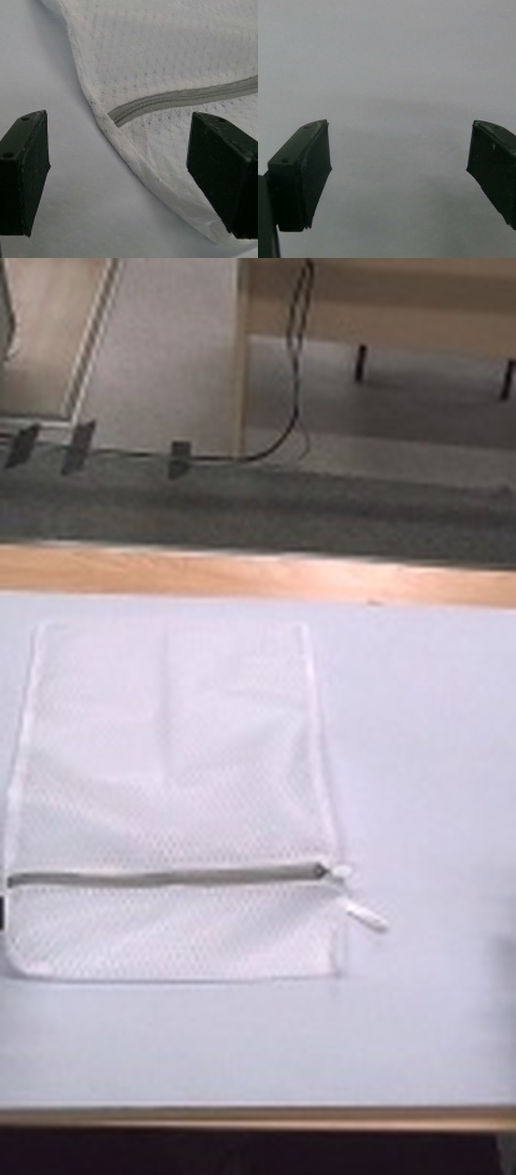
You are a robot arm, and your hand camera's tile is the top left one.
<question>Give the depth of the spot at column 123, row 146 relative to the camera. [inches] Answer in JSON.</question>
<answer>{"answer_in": 6.5}</answer>
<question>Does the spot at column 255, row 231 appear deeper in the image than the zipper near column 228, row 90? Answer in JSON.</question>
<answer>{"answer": false}</answer>
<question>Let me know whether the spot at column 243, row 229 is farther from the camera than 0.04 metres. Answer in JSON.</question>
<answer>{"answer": true}</answer>
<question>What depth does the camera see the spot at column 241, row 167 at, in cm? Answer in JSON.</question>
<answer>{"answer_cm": 8.0}</answer>
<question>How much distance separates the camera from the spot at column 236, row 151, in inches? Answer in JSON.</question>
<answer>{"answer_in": 3.2}</answer>
